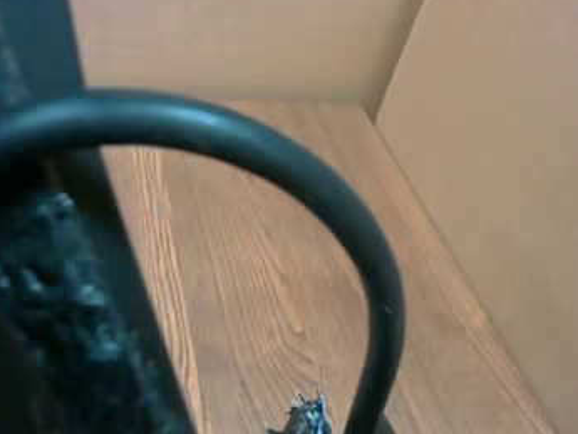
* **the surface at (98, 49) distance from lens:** 33.3 in
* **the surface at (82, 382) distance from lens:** 1.7 in
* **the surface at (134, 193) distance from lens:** 28.9 in
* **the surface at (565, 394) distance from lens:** 22.5 in
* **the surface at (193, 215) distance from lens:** 28.5 in
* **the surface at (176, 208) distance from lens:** 28.6 in
